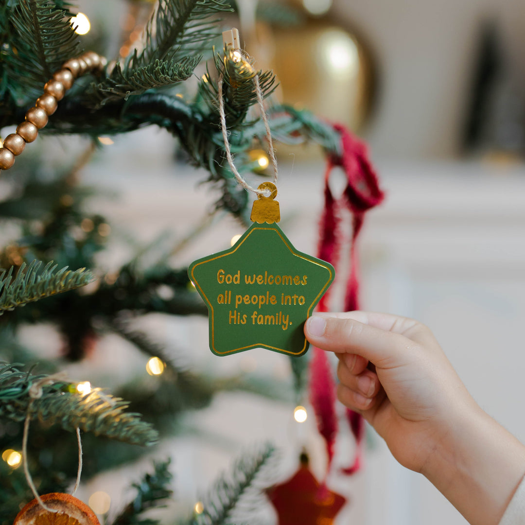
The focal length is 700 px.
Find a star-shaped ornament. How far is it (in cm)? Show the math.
Location: (260, 286)
Edge pixels: (248, 349), (274, 185)
Size in pixels = √((274 − 248)² + (349 − 185)²) = 166 px
Physical size ≈ 8.6 cm
Distance from the camera = focal length × physical size / size in pixels = 700 × 8.6 / 166 = 36.3 cm
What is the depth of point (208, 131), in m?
0.353
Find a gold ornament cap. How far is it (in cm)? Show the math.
Location: (266, 205)
Edge pixels: (263, 222), (269, 182)
Size in pixels = √((269 − 263)² + (222 − 182)²) = 40 px
Physical size ≈ 2.1 cm
Distance from the camera = focal length × physical size / size in pixels = 700 × 2.1 / 40 = 36.8 cm
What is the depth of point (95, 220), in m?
0.502
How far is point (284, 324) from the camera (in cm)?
36.7
